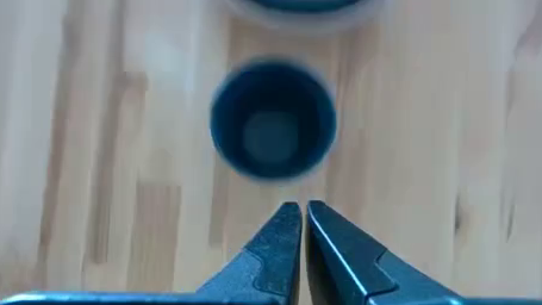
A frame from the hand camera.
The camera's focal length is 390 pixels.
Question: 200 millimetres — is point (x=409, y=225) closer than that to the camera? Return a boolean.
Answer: False

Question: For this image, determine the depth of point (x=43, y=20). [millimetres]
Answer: 380 millimetres

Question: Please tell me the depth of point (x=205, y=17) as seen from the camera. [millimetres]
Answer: 383 millimetres

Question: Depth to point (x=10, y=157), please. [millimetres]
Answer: 370 millimetres

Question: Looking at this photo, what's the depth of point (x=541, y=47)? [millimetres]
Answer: 388 millimetres

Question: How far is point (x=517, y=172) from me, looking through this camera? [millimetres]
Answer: 378 millimetres

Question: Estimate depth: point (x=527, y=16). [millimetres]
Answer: 391 millimetres

